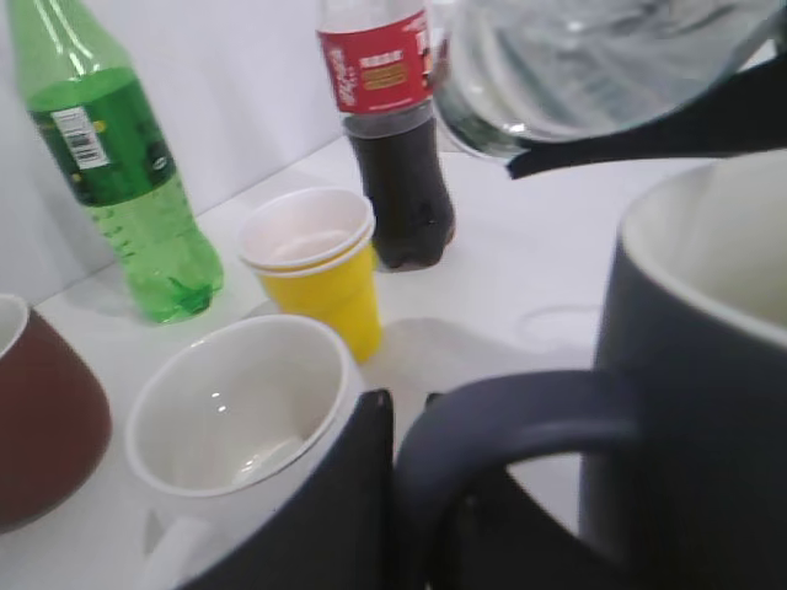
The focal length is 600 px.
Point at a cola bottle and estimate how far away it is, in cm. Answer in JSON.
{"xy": [394, 137], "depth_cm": 36.0}
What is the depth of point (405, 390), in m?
0.322
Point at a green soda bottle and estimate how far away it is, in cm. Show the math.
Position in the image: (117, 161)
Opposite edges: (64, 176), (160, 130)
Span in pixels = sqrt((160 - 64)^2 + (176 - 130)^2) = 106 px
True span ≈ 5.9 cm
Distance from the camera = focal length * true span / span in pixels = 600 * 5.9 / 106 = 33.4 cm
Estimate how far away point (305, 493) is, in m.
0.082
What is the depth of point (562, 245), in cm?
40.0
